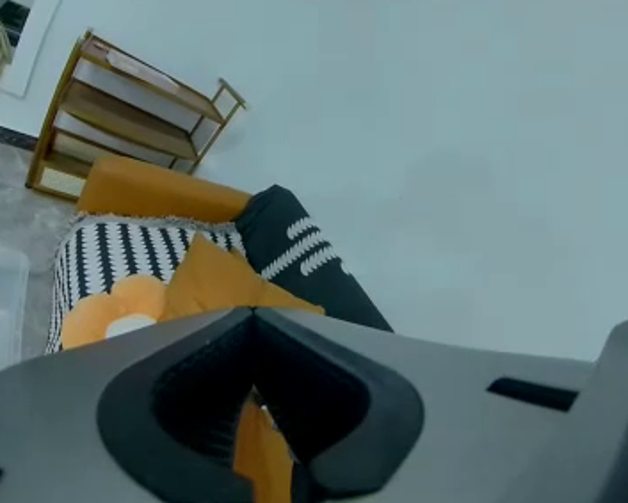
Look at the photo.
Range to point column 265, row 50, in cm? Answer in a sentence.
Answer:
The camera is separated from point column 265, row 50 by 109.4 cm.
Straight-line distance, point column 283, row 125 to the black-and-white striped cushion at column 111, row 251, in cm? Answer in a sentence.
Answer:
Point column 283, row 125 and the black-and-white striped cushion at column 111, row 251 are 82.8 cm apart.
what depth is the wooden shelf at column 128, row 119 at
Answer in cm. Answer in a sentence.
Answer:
The estimated depth of the wooden shelf at column 128, row 119 from the camera is 86.7 cm.
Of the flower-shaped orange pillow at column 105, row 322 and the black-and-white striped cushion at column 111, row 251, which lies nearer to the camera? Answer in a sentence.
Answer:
Looking at the flower-shaped orange pillow at column 105, row 322 and the black-and-white striped cushion at column 111, row 251, what sits nearer the lens is the flower-shaped orange pillow.
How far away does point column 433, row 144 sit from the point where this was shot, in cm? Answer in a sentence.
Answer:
The photo places point column 433, row 144 at a depth of 77.8 cm.
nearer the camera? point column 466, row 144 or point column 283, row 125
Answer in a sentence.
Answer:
Between point column 283, row 125 and point column 466, row 144, the nearer to the camera turns out to be point column 466, row 144.
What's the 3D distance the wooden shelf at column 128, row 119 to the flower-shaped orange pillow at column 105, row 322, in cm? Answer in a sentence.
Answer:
distance from the wooden shelf at column 128, row 119 to the flower-shaped orange pillow at column 105, row 322 is roughly 89.6 cm
